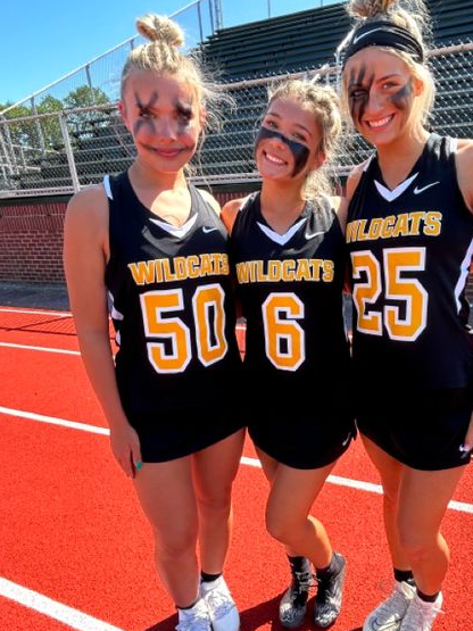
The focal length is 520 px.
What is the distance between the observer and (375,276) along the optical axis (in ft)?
5.63

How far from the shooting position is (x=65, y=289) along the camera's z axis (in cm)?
1132

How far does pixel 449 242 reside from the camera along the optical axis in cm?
159

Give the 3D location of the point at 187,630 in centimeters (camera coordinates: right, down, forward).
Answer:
(-22, 140, 220)

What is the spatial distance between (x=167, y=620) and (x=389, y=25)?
2.67 meters

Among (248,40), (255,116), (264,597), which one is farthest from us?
(248,40)

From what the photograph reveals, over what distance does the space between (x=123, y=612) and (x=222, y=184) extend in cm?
735

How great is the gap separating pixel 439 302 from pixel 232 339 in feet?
2.69

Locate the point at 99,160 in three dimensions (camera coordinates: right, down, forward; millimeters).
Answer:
(-2698, -3034, 11003)

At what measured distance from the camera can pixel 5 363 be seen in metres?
6.85

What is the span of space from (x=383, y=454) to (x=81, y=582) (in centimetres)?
187

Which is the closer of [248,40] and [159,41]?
[159,41]

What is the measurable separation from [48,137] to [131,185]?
1332 cm

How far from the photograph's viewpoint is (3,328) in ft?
28.4

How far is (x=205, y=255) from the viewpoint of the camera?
1887 mm

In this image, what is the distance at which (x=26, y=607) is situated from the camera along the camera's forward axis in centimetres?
264

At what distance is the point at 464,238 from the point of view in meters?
1.60

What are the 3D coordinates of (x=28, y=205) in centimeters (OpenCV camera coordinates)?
(-422, -220, 1132)

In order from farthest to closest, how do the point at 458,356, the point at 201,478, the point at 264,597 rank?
the point at 264,597 > the point at 201,478 > the point at 458,356

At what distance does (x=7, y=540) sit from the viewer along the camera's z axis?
3.21 meters

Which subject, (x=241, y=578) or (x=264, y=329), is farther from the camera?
(x=241, y=578)

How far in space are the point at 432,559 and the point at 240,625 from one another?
104 centimetres

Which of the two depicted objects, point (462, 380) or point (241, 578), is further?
point (241, 578)
